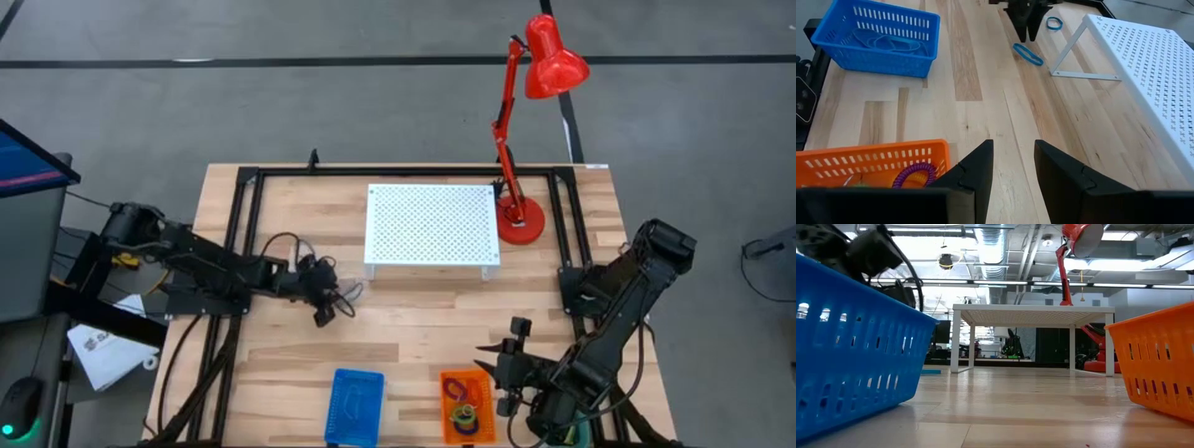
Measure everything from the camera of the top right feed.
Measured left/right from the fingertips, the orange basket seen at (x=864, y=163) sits 154 mm left.
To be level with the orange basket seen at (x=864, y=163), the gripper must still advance 90 mm.
